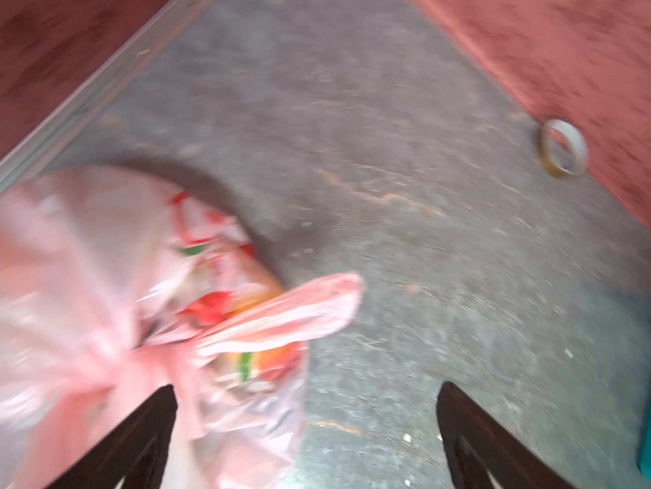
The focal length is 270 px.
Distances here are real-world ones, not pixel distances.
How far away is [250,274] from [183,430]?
0.366 ft

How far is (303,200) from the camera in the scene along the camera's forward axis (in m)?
0.33

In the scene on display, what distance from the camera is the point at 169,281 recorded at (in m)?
0.19

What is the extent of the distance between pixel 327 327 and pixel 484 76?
1.506ft

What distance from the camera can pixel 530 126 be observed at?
47.0cm

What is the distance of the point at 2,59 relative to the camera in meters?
0.22

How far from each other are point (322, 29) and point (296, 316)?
13.98 inches

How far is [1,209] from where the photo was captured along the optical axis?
0.17 meters

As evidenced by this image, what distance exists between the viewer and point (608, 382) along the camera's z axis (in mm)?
447

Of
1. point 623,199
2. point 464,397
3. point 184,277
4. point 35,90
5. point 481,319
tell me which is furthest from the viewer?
point 623,199

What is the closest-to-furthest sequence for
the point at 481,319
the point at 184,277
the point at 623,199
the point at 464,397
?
the point at 464,397
the point at 184,277
the point at 481,319
the point at 623,199

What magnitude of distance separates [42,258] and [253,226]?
17.5 cm

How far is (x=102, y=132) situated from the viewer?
0.26 meters

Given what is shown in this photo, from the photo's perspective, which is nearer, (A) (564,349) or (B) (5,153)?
(B) (5,153)

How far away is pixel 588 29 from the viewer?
1.253 feet

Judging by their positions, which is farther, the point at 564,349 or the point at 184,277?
the point at 564,349

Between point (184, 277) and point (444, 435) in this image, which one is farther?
point (184, 277)

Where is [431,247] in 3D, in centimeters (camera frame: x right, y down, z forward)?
(13.9, 0.3, 37.6)

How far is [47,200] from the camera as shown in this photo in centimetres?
17.1

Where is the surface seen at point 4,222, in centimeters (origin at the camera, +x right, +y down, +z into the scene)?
(-20.7, -1.3, 16.2)

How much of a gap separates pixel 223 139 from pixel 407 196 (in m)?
0.24

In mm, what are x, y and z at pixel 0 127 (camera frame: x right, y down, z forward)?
(-325, -109, 250)

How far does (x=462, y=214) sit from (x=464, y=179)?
0.05 meters
